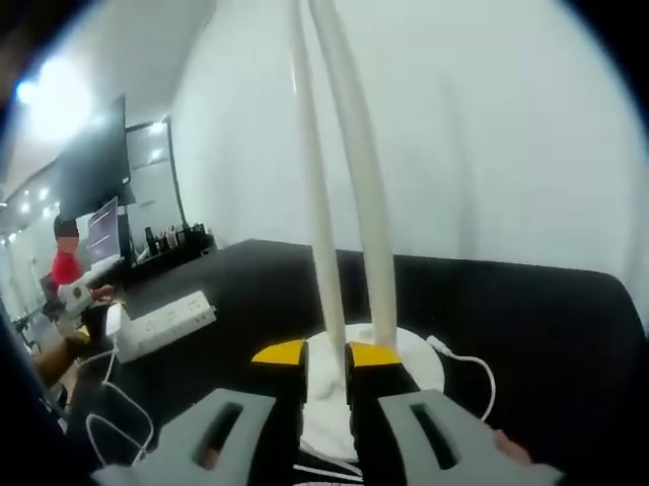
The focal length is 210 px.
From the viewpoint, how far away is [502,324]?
0.160 metres

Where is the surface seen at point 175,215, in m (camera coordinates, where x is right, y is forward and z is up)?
(-1.822, 2.114, 0.368)

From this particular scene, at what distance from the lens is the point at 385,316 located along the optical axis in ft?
0.444

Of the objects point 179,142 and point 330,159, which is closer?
point 330,159

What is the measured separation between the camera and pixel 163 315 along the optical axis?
0.262 meters

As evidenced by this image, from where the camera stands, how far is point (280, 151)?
1.921 feet

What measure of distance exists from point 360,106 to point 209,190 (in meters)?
1.348

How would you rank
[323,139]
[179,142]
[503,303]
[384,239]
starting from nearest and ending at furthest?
[384,239], [503,303], [323,139], [179,142]

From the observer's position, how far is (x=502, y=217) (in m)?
0.263

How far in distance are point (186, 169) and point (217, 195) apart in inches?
35.74

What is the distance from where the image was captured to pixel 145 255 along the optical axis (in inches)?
44.24

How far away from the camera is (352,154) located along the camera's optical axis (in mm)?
109

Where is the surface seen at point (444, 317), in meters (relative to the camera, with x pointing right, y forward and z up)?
(0.134, 0.208, -0.082)

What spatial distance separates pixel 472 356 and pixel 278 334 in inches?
8.56

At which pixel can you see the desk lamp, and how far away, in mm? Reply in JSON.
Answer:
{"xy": [369, 201], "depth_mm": 115}

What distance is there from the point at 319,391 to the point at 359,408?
0.101 m

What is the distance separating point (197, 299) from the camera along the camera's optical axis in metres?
0.303

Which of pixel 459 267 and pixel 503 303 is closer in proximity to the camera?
pixel 503 303
